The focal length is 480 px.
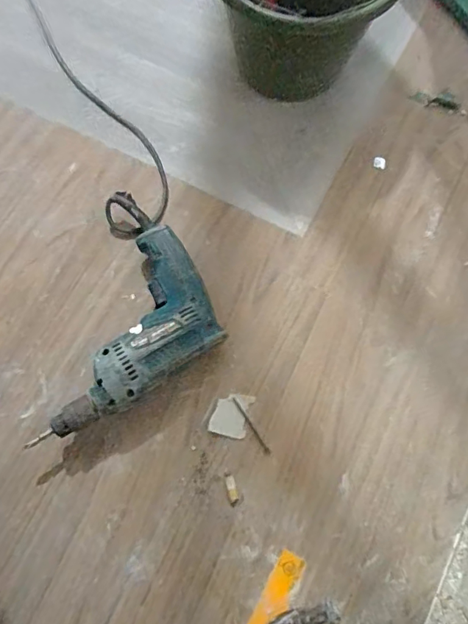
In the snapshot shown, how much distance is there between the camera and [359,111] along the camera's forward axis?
0.672 metres

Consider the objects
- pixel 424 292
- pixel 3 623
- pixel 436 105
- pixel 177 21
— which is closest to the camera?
pixel 3 623

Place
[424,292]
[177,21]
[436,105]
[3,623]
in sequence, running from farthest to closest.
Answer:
[177,21] > [436,105] > [424,292] > [3,623]

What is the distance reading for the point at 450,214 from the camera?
0.634 metres

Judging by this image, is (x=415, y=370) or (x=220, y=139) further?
(x=220, y=139)

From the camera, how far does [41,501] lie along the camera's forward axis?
537 millimetres

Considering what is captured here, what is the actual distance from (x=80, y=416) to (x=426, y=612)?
414mm

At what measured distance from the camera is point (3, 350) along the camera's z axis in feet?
1.926

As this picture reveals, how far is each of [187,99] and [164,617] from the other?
2.188 ft

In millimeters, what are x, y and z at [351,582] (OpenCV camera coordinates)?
(124, 285, 509)

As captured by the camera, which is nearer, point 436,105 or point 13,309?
point 13,309

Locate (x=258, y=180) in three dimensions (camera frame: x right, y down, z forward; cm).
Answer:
(3.3, -17.8, 65.6)

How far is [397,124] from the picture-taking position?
0.668 meters

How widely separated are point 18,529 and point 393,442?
0.425 meters

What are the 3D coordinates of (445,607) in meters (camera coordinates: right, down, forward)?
(0.220, 0.308, 0.503)

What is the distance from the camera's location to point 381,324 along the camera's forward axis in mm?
586

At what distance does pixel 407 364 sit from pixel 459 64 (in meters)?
0.460

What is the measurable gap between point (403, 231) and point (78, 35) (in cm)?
58.3

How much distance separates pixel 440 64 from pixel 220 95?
1.049 ft

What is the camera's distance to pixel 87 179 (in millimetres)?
665

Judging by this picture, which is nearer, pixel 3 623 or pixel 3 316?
pixel 3 623

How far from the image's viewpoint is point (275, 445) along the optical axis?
0.548 metres

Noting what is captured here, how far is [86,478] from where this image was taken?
54.3 cm
